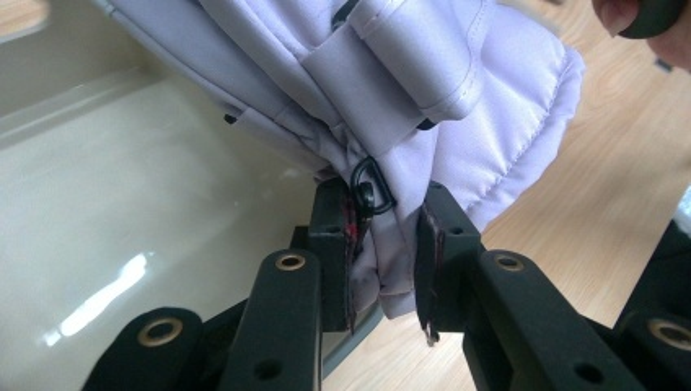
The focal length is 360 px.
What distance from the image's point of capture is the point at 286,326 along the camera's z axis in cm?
5.5

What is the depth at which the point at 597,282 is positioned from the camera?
0.288 meters

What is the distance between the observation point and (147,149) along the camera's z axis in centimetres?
25.3

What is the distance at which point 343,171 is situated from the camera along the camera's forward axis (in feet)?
0.295

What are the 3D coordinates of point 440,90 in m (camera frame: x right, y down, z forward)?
(0.020, -0.022, 0.074)

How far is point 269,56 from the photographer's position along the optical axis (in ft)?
0.254

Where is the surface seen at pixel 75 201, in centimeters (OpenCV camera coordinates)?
(-17.5, 0.3, 22.8)

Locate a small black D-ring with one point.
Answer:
(367, 189)

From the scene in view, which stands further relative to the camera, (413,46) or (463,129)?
(463,129)

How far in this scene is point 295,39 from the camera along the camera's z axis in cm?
7.8

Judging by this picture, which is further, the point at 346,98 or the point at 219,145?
the point at 219,145

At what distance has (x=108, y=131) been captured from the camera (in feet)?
0.826

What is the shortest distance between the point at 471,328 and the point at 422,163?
4.1 cm

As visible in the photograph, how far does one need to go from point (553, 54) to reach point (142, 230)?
24.2 centimetres

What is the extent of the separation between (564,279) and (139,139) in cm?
34.5

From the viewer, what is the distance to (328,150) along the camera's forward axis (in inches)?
3.50

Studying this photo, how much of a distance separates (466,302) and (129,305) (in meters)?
0.209
